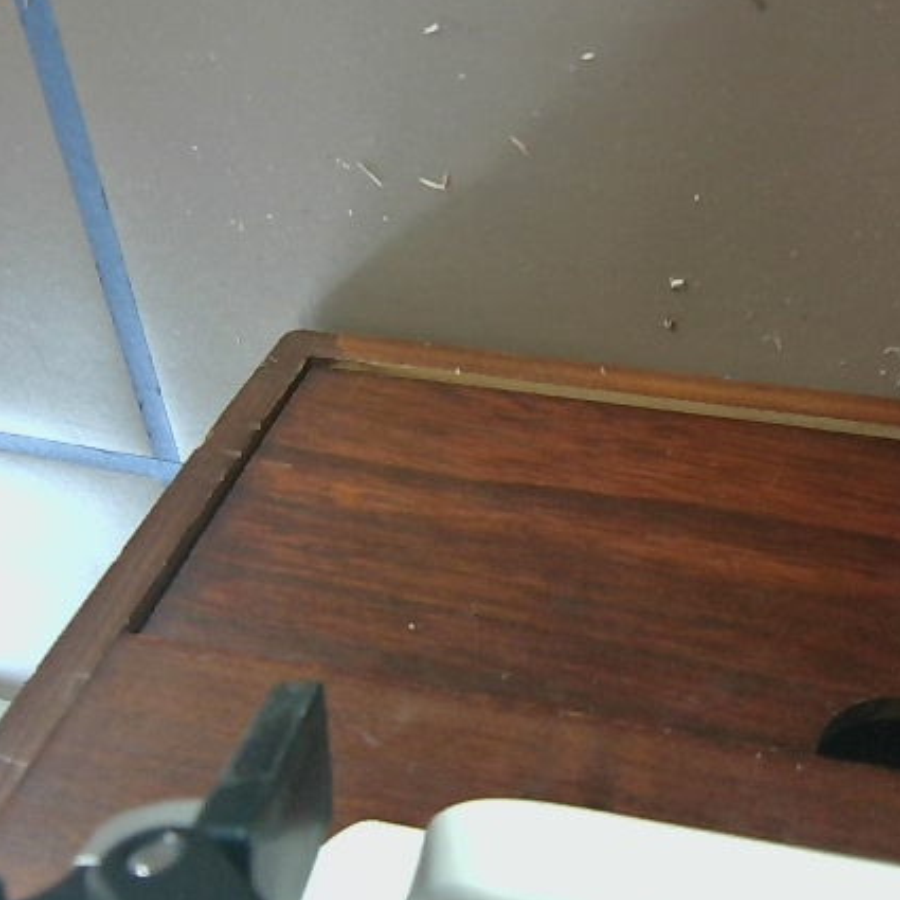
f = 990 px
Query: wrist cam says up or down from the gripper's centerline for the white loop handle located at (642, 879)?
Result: Down
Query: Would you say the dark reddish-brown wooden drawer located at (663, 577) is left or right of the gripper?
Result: Right
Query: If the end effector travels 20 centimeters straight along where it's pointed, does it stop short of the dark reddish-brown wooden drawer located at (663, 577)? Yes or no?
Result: No
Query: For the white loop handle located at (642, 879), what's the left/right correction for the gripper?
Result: Right by 0.4 centimeters
